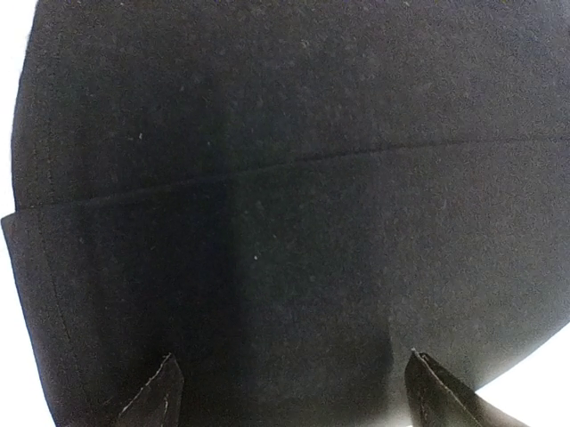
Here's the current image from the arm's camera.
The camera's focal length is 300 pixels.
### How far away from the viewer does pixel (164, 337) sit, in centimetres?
9.0cm.

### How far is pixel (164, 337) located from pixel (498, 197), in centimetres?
14.9cm.

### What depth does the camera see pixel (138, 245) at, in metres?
0.087m.

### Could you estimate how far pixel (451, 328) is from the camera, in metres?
0.114m.

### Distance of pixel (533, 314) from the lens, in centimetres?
12.9cm.

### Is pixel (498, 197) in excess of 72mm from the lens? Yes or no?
Yes.

